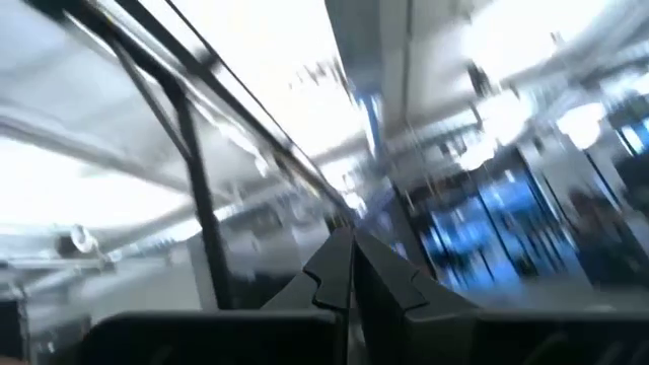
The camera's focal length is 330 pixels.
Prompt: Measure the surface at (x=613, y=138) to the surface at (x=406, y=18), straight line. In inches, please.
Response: 131.8 inches.

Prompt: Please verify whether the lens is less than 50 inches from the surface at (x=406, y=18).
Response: No.

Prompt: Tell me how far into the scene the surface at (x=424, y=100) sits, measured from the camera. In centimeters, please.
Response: 353.9 centimeters.

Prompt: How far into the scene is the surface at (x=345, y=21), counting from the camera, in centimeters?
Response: 230.5 centimeters.

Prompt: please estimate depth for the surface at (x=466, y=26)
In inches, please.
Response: 110.0 inches.

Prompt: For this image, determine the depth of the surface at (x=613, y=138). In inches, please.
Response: 156.8 inches.

